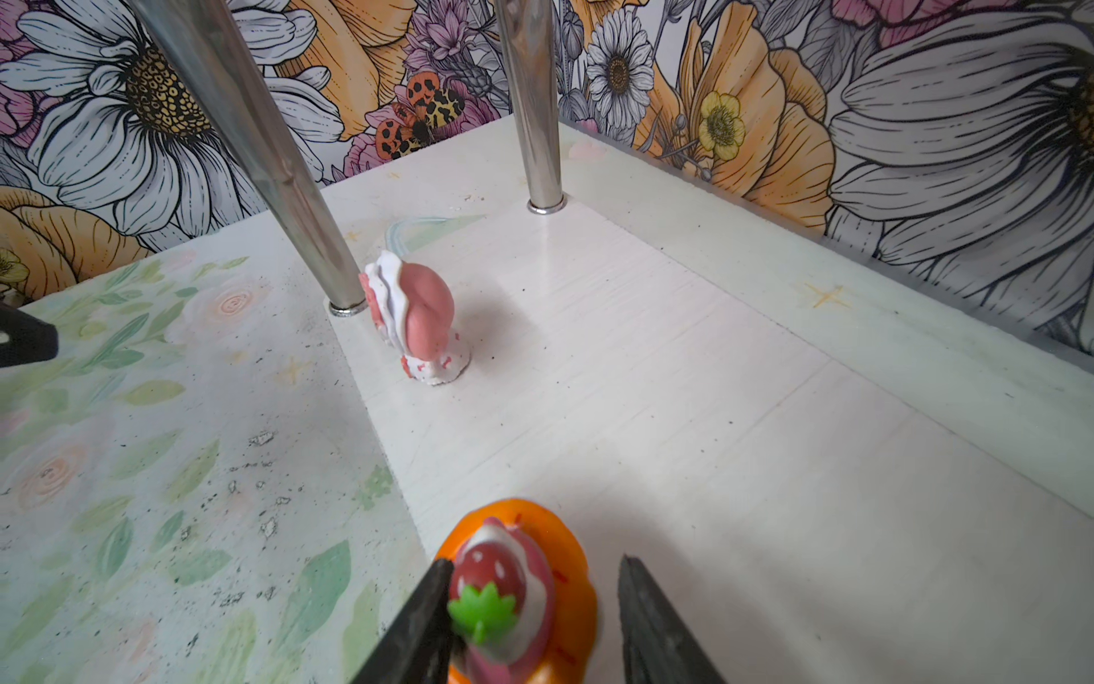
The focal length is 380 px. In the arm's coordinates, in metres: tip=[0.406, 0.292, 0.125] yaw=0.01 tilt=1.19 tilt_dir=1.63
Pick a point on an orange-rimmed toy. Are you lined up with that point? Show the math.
Orange-rimmed toy: at (571, 639)
Spot straight below the gripper: (531, 581)
Error right in the image: about 0.009 m
Error up in the image: about -0.010 m
Image right, in the arm's axes = (cos(yaw), sin(yaw)) = (cos(0.01), sin(0.01)) = (1.000, 0.010)
Image up, in the arm's axes = (-sin(yaw), cos(yaw)) = (-0.010, 1.000)
Move = error right * image right + error up * image up = 0.009 * (1.000, 0.010) + (-0.010) * (-0.010, 1.000) = (0.009, -0.010) m
Target = tip + move = (0.406, 0.292) + (0.009, -0.010) = (0.415, 0.282) m
Distance to move = sqrt(0.009^2 + (-0.010)^2) = 0.013 m
Lined up (within 0.02 m)? 0.013 < 0.02, so yes
